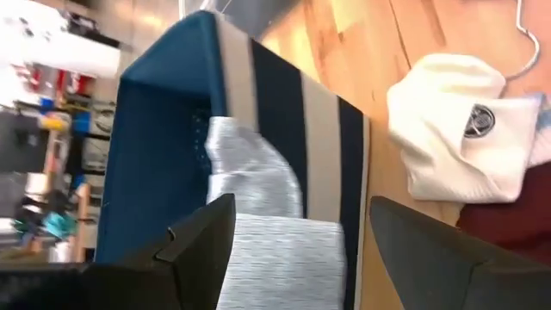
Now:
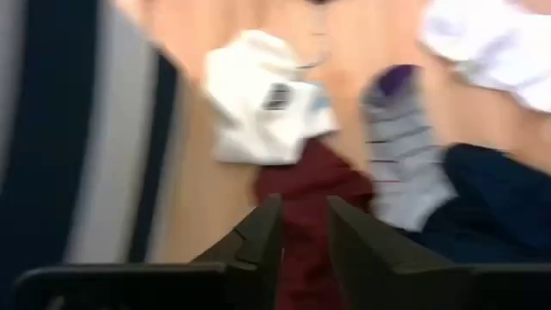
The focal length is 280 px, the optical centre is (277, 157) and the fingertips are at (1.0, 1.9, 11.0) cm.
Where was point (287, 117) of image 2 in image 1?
[495, 144]
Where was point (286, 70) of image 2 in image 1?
[483, 88]
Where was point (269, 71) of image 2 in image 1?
[461, 94]
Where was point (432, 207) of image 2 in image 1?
out of view
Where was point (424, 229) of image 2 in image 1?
out of view
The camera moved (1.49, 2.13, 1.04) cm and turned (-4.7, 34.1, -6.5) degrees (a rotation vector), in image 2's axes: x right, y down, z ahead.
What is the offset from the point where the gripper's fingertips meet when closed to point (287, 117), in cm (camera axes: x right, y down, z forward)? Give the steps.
In image 1: (495, 144)
Lens distortion: small
Corrected for the turn = (495, 144) rotated by (4.7, -34.1, 6.5) degrees = (297, 137)
Parallax in y = 137 - 117 = 20 px
Pixels from centre = 137 - 157 = -20 px
Depth = (focal length * move down - pixels from centre * move ahead) / parallax = (280 * 2.13 - (-20) * 1.04) / 20 = (596.4 - (-20.8)) / 20 = 617.2 / 20 = 30.9 cm
Right of the camera = (x - centre x) * depth / focal length = (287 - 277) * 30.9 / 280 = 1.1 cm
Down from the camera = (y - centre y) * depth / focal length = (117 - 157) * 30.9 / 280 = -4.4 cm
From the fingertips = (right, down, depth) - fingertips = (1.1, -4.4, 30.9) - (1.0, 1.9, 11.0) = (0.1, -6.3, 19.9) cm
Would the fingertips close on that exact spot? no
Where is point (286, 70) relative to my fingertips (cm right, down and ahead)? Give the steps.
In image 1: (483, 88)
Lens distortion: small
Corrected for the turn = (483, 88) rotated by (4.7, -34.1, 6.5) degrees = (296, 90)
Parallax in y = 90 - 70 = 20 px
Pixels from centre = 90 - 157 = -67 px
Depth = (focal length * move down - pixels from centre * move ahead) / parallax = (280 * 2.13 - (-67) * 1.04) / 20 = (596.4 - (-69.68)) / 20 = 666.08 / 20 = 33.3 cm
Right of the camera ~ 1.0 cm
Down from the camera ~ -10.5 cm
From the fingertips = (right, down, depth) - fingertips = (1.0, -10.5, 33.3) - (1.0, 1.9, 11.0) = (0.0, -12.4, 22.3) cm
Would the fingertips close on that exact spot? no
